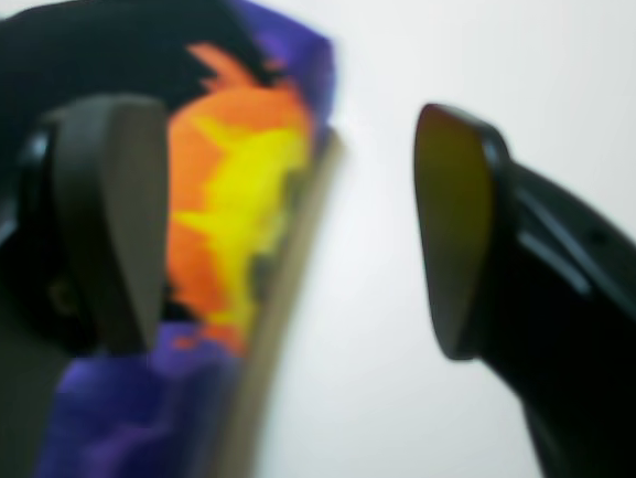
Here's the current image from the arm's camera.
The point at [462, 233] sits 9.1 centimeters from the camera.
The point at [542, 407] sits 8.2 centimeters from the camera.
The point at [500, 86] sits 25.1 centimeters from the camera.
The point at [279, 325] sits 20.5 centimeters from the camera.
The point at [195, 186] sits 16.1 centimeters from the camera.
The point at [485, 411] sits 18.9 centimeters from the camera.
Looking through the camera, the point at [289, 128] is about 18.7 centimeters away.
